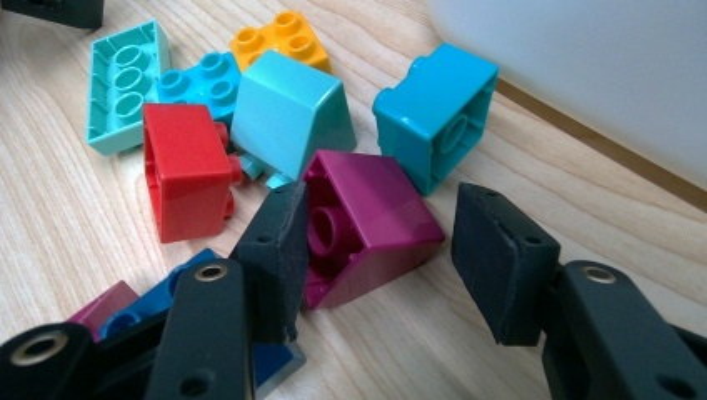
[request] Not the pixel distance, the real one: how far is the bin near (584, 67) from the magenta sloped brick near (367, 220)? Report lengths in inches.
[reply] about 2.9 in
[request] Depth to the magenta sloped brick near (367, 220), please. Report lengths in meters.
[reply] about 0.080 m
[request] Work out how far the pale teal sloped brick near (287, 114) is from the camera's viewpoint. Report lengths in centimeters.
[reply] about 10.7 cm
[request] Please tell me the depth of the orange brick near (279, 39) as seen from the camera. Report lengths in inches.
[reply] about 5.4 in
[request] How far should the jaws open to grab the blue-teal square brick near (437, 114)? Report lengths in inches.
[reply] about 1.5 in
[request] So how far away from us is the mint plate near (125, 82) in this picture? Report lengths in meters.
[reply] about 0.158 m
